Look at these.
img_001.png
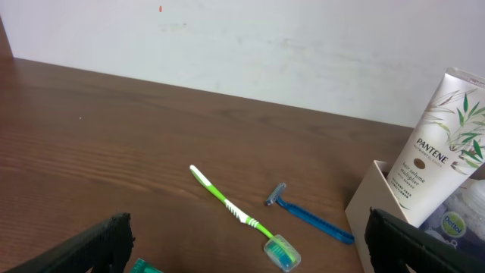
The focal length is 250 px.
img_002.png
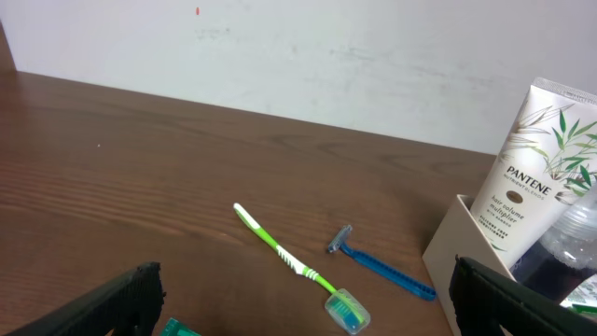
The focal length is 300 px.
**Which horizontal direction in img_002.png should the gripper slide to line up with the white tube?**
right

